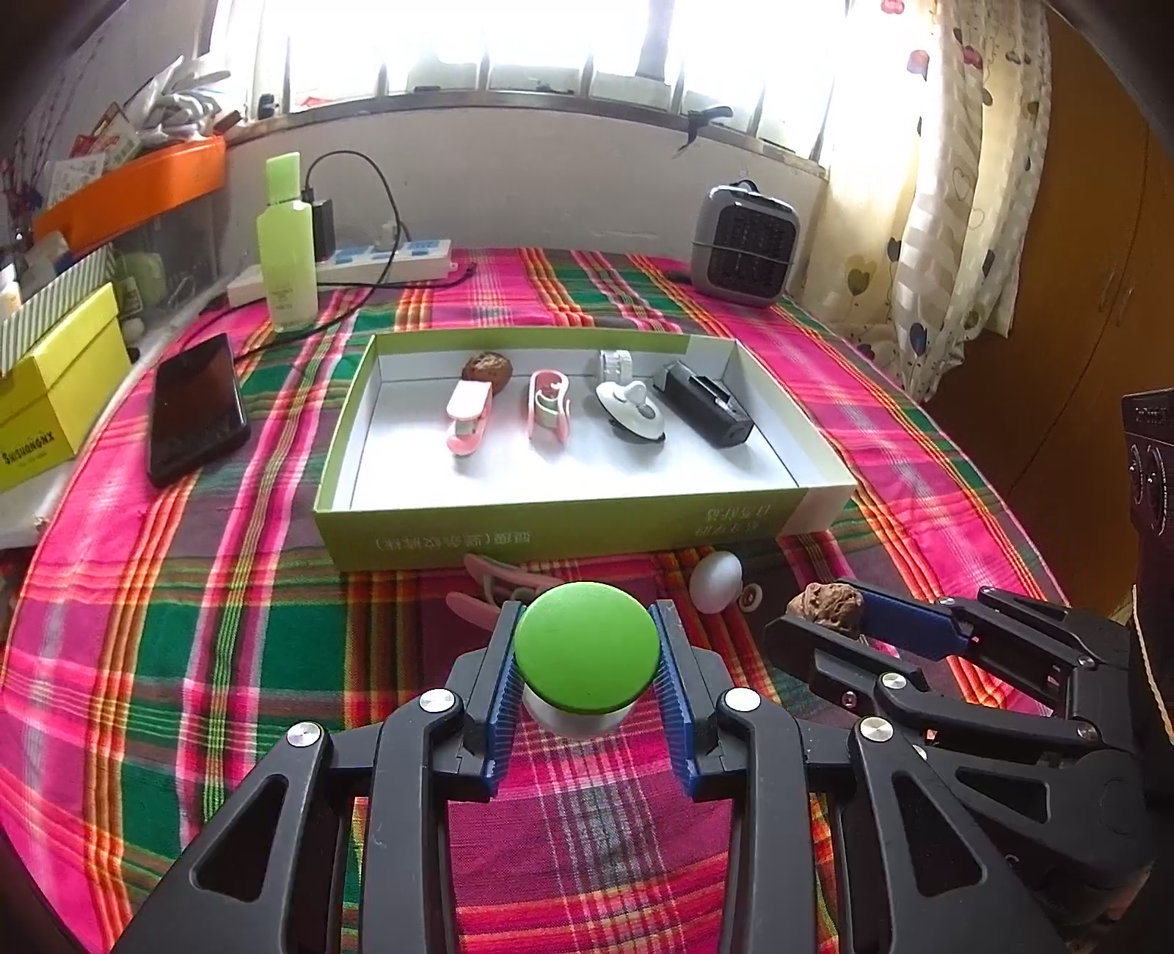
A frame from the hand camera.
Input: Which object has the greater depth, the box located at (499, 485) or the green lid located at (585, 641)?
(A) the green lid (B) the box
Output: B
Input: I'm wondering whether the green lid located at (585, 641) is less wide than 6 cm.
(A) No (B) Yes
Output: B
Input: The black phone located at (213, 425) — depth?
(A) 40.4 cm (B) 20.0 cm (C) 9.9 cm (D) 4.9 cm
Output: B
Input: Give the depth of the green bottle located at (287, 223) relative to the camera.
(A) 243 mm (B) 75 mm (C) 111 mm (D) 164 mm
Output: A
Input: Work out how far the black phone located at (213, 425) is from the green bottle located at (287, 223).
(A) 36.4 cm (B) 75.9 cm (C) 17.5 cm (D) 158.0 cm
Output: C
